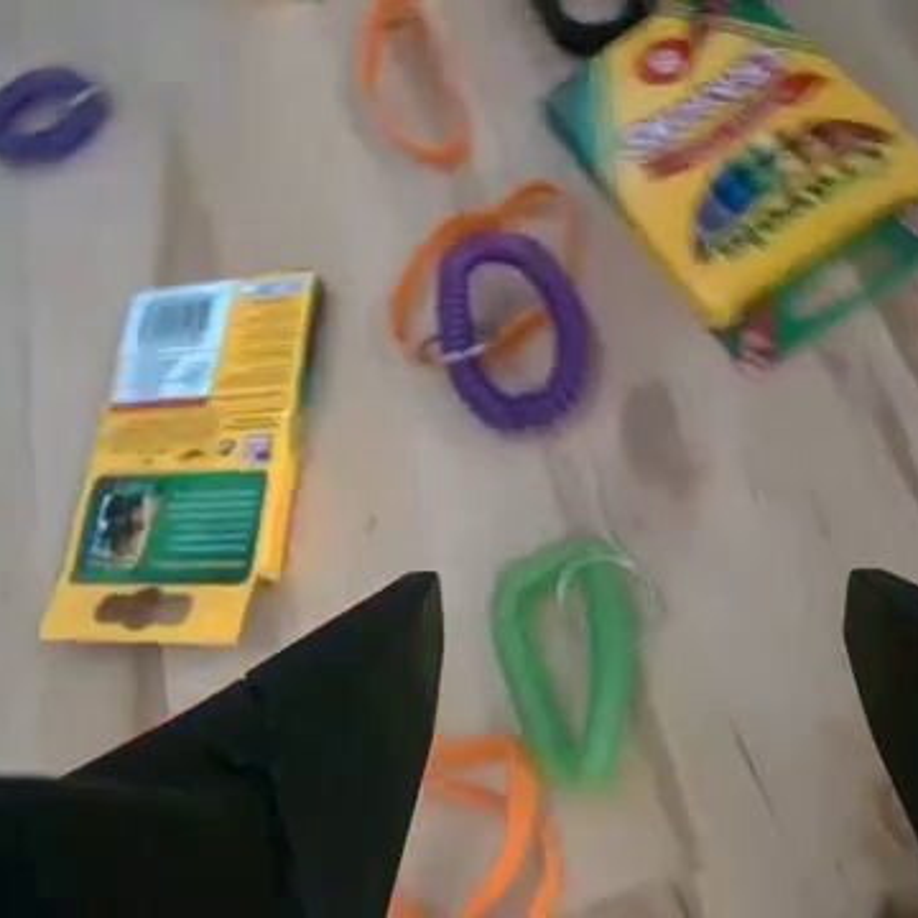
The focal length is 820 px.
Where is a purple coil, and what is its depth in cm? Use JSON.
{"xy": [52, 85], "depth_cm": 33.5}
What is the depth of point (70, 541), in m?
0.264
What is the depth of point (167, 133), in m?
0.318
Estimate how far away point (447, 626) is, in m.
0.219
